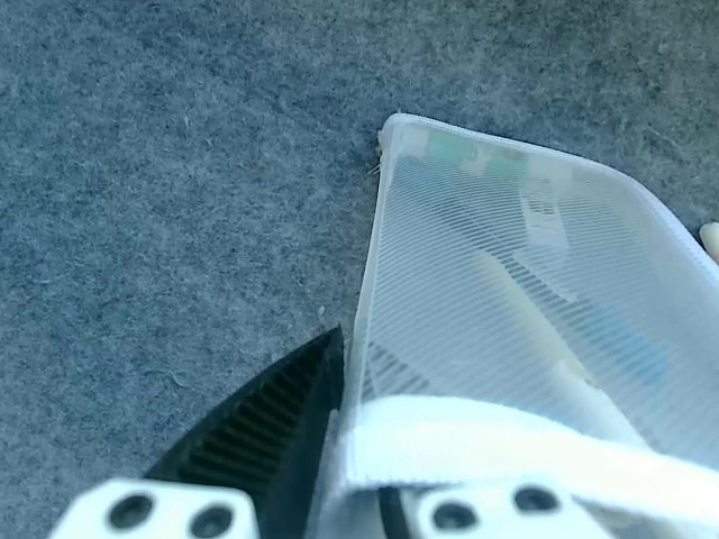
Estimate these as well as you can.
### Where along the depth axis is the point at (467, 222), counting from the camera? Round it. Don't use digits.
nine inches

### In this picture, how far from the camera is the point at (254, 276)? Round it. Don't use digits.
ten inches

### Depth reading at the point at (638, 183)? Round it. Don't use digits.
ten inches

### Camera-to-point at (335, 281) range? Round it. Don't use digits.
ten inches

